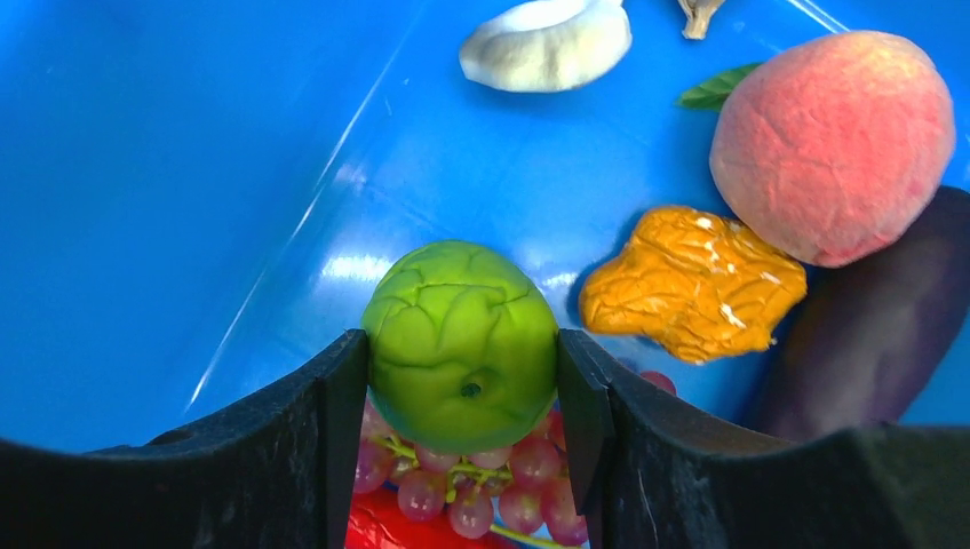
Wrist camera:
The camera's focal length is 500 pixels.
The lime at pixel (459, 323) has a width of 5 cm.
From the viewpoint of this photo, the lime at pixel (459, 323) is 13 cm away.
